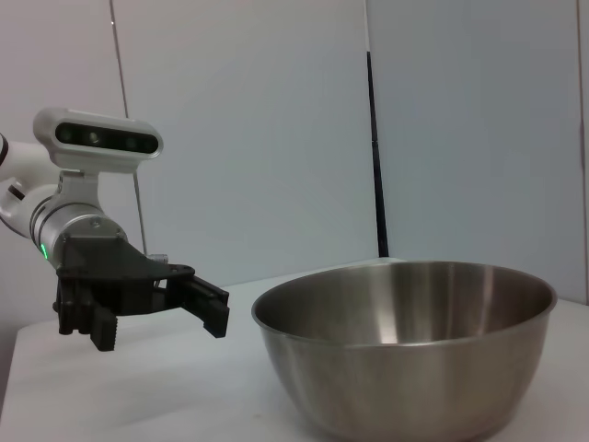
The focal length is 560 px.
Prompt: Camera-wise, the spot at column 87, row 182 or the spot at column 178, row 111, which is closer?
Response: spot at column 87, row 182

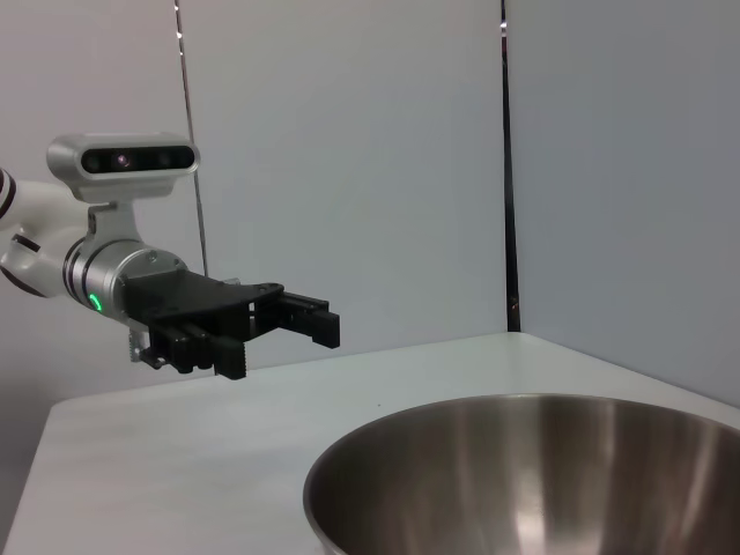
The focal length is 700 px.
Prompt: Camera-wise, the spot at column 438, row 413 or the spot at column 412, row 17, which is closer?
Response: spot at column 438, row 413

